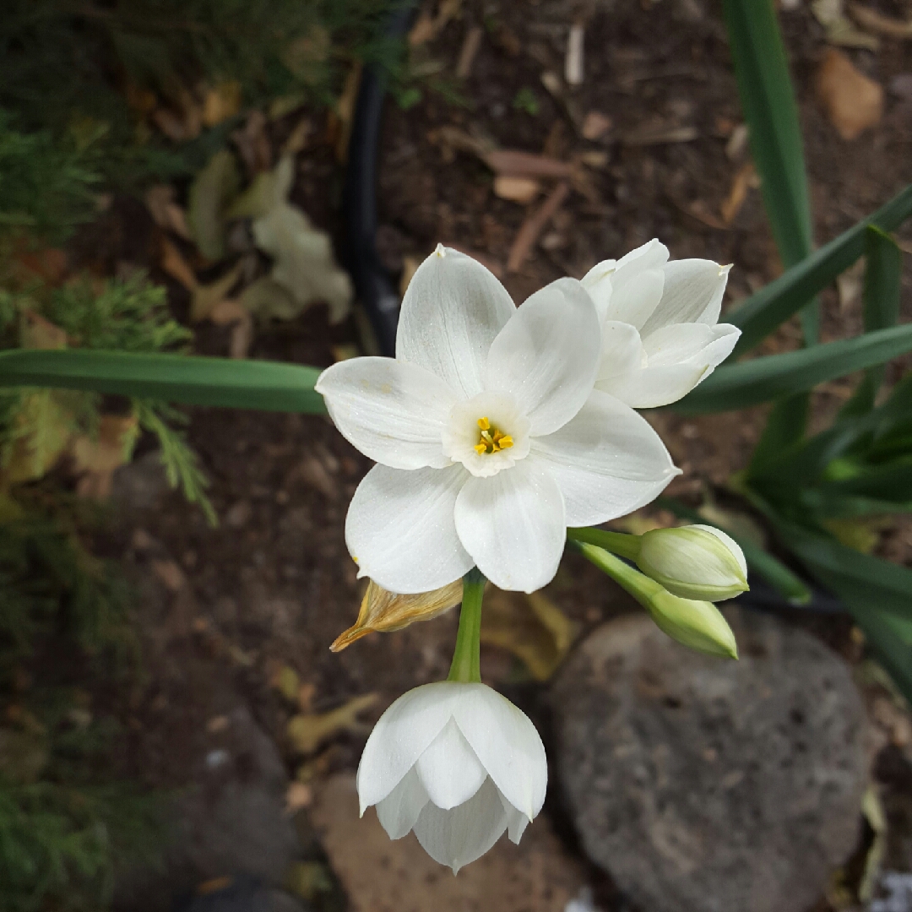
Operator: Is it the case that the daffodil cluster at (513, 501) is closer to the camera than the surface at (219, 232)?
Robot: yep
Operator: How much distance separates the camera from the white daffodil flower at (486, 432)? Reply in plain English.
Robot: Maybe 127 mm.
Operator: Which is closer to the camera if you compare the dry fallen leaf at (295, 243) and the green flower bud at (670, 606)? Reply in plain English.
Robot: Closer: the green flower bud
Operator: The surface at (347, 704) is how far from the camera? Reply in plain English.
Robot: I'd estimate 261 mm.
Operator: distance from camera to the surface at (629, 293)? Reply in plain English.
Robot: About 122 mm.
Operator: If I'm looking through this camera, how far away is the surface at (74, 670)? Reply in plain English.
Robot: It's about 263 mm away.
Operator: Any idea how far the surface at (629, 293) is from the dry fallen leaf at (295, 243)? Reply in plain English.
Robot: ~148 mm
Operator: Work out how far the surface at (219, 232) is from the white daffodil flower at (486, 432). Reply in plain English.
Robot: About 157 mm, straight-line.
